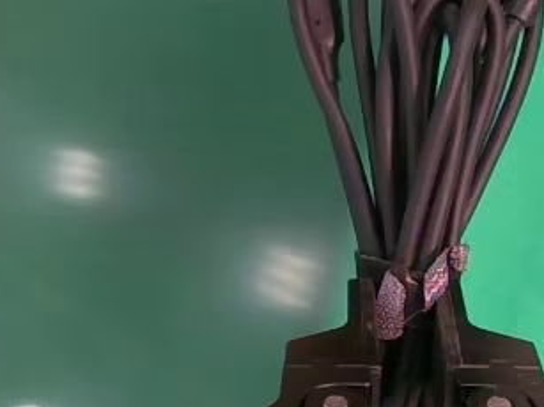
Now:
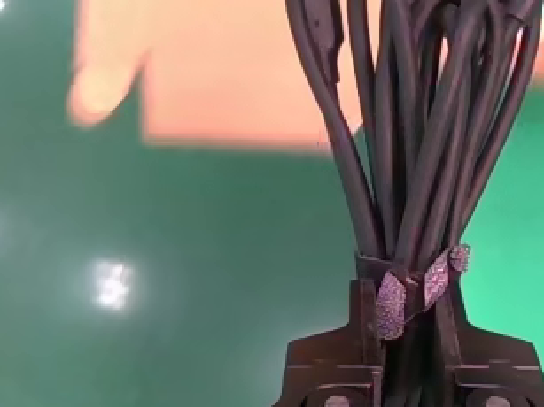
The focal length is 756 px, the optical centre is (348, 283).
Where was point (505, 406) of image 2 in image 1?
on the gripper
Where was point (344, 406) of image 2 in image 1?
on the gripper
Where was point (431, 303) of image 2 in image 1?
on the gripper
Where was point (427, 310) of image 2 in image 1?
on the gripper
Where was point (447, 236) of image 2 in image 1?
on the gripper
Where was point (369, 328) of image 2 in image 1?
on the gripper
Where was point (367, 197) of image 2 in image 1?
on the gripper
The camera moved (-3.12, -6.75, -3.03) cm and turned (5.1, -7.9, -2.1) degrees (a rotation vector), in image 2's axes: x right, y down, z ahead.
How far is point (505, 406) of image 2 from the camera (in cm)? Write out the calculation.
Same point in image 1: it moves with the camera, so can't triangulate
Depth by eye ~ 11.9 cm
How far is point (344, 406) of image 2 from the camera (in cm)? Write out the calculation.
Same point in image 1: it moves with the camera, so can't triangulate
Depth by eye ~ 11.7 cm
